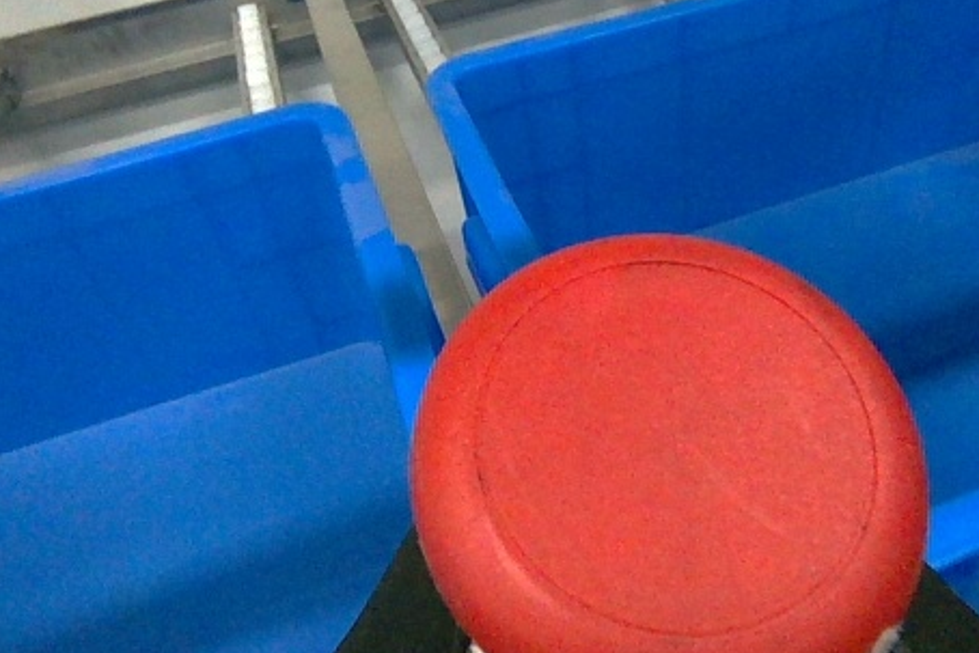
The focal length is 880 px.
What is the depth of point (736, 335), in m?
0.066
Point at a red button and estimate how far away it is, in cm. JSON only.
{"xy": [671, 490], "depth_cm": 6.1}
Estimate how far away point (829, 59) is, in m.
0.511
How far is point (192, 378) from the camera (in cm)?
48.7
